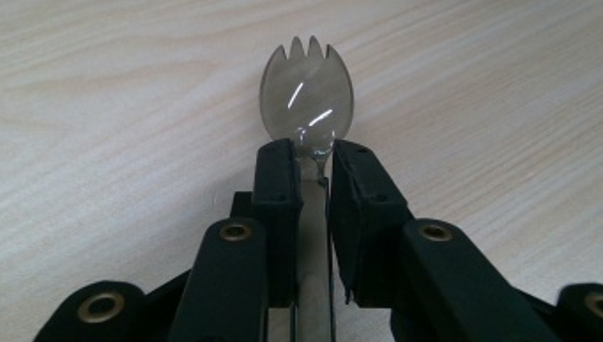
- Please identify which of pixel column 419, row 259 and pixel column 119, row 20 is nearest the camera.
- Pixel column 419, row 259
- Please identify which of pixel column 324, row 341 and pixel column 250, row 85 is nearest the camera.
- Pixel column 324, row 341
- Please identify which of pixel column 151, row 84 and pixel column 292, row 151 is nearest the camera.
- Pixel column 292, row 151
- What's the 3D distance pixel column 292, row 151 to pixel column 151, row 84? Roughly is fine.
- About 72 millimetres
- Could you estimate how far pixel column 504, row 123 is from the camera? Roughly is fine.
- About 150 millimetres
